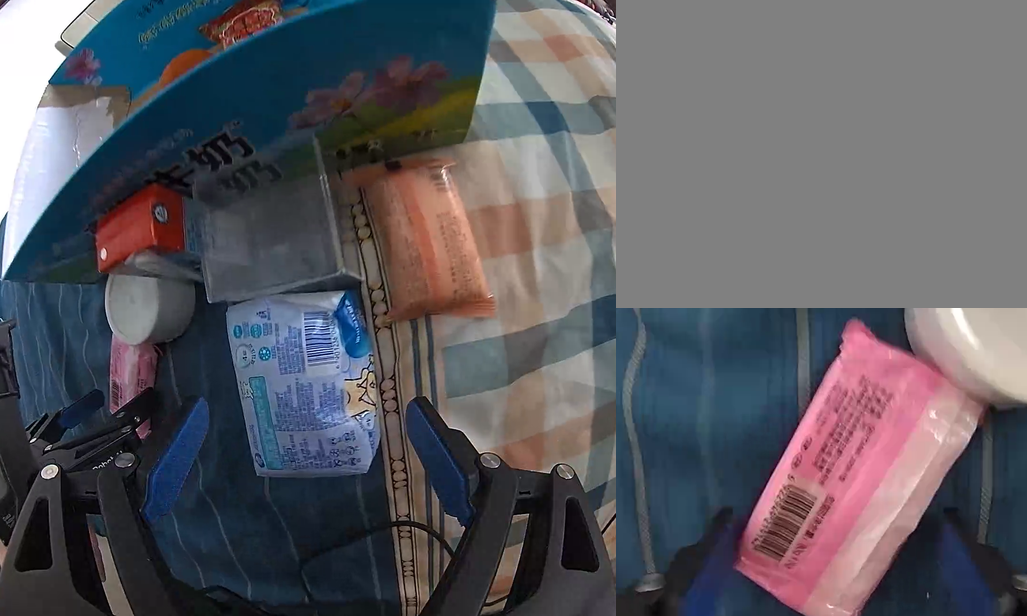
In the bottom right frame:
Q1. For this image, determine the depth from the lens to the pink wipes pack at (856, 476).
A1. It's roughly 104 mm from the lens.

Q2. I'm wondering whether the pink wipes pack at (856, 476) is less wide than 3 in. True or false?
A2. true

